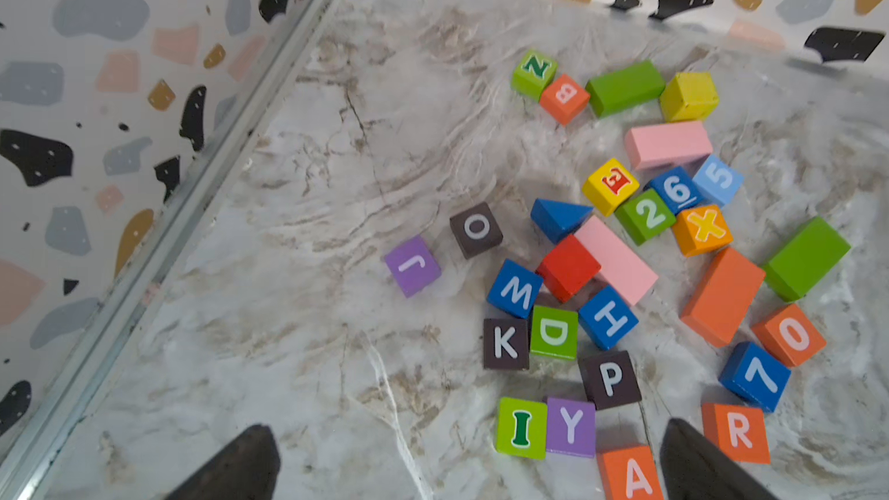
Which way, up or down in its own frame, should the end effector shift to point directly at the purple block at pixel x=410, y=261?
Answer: down
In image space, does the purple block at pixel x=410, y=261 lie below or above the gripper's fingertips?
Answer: above
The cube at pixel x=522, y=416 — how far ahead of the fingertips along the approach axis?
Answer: 96 mm
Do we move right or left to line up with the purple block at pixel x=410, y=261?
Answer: left
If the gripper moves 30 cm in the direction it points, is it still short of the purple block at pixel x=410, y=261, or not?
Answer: no
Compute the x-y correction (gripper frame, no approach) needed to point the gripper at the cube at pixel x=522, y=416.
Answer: 32 mm right, then 114 mm down
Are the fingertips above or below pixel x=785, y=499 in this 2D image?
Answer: above
